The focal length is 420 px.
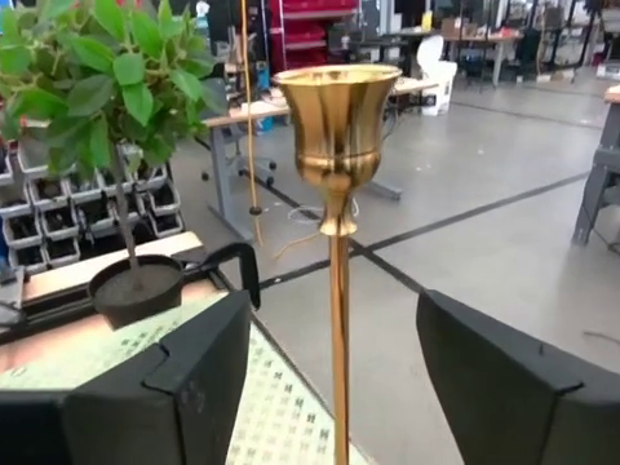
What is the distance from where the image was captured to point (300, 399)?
1.017ft

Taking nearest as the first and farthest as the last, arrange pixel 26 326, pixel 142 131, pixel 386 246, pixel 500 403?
pixel 500 403 < pixel 142 131 < pixel 26 326 < pixel 386 246

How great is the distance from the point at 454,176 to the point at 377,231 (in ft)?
3.791

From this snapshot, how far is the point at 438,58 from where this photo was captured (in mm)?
5313

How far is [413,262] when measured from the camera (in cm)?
233.5

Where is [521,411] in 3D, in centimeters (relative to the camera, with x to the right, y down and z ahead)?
(3.3, 2.8, 6.6)

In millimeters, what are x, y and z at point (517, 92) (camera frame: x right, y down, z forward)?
(2819, -1910, 5788)

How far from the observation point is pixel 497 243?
2484 mm

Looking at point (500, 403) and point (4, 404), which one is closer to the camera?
point (4, 404)

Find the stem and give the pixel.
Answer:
(340, 337)

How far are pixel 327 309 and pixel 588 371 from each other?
6.467 ft

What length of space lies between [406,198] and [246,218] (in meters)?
1.189

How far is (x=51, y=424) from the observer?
3.4 centimetres

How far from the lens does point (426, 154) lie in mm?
3961

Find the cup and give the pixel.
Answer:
(335,109)

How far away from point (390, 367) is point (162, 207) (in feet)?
4.770

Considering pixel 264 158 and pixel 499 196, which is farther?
pixel 264 158

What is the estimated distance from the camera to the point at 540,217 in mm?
2757

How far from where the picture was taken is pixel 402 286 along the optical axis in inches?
84.76
